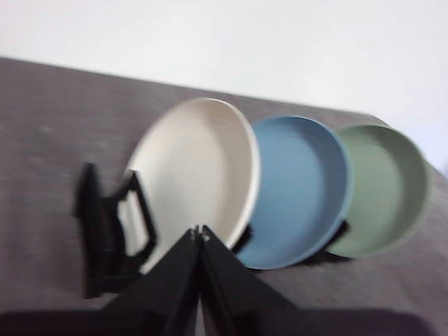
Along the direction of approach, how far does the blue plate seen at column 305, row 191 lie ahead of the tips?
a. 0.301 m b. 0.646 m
a.
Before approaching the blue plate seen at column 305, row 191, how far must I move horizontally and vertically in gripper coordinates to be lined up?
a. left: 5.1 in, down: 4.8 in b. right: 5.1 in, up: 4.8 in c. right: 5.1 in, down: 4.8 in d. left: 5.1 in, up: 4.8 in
c.
